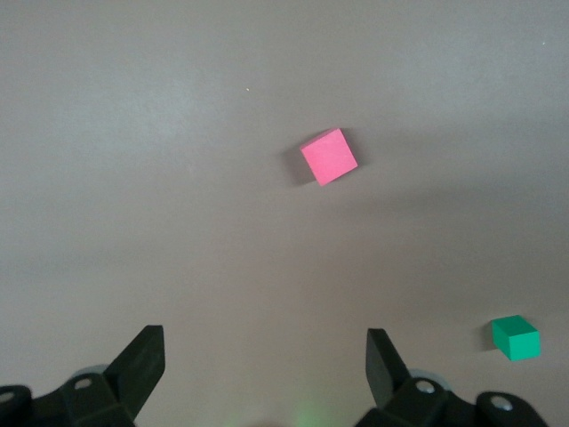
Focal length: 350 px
what is distance of the spot at pixel (x=11, y=301) to the camera
Roughly 0.596 m
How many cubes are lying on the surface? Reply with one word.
Two
How far apart are the spot at pixel (x=118, y=370) and the red cube at (x=330, y=155) in real space, point to point?
Roughly 0.404 m
As seen in the photo, which lies farther from the camera: the green cube at (x=515, y=336) or the red cube at (x=330, y=155)?
The green cube
For the log: distance between the spot at pixel (x=11, y=301) and the spot at pixel (x=540, y=181)?
Roughly 0.910 m
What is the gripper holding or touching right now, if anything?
Nothing, it's empty.
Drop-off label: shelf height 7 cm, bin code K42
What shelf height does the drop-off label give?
The label gives a shelf height of 7 cm.
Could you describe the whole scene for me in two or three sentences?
A plain greyish surface is seen from above, with a bright pink cube near the upper middle and a green cube towards the lower right. Two black gripper fingers reach in from the bottom edge, and the rest of the surface is mostly empty.
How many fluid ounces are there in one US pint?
There are 16 US fluid ounces in one US pint.
